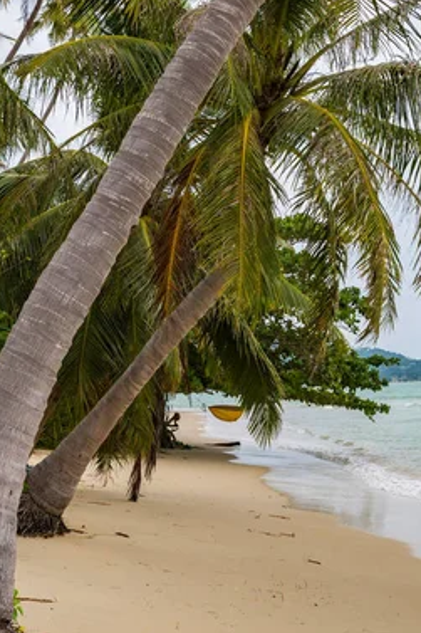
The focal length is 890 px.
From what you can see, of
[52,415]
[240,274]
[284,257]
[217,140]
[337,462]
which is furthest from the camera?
[337,462]

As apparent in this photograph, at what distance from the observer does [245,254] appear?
676 centimetres

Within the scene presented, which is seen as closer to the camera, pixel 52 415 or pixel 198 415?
pixel 52 415

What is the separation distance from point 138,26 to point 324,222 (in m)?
3.11

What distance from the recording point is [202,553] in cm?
889

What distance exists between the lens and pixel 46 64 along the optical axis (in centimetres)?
873

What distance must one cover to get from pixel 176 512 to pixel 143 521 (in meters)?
1.28

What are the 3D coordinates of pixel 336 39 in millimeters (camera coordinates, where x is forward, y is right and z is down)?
(8791, 1258, -2765)

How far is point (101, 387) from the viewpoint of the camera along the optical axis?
9.99 metres

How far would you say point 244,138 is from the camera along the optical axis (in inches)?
287

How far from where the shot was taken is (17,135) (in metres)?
7.77

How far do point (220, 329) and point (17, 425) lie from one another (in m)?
8.18

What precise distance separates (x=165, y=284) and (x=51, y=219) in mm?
2823

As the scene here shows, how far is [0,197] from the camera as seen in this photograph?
1125 cm

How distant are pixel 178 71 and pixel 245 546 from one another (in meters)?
6.44

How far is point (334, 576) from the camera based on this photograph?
854cm

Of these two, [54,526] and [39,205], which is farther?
[39,205]

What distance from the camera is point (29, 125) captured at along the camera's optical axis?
7.59 metres

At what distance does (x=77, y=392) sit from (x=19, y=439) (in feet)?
18.4

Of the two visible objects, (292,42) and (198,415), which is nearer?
(292,42)

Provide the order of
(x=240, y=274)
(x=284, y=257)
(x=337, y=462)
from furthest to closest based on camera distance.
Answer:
(x=337, y=462)
(x=284, y=257)
(x=240, y=274)

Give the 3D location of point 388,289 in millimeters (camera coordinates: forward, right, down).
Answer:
(9063, 1803, -275)

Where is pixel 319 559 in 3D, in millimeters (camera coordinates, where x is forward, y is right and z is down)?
(9415, 1131, 2520)
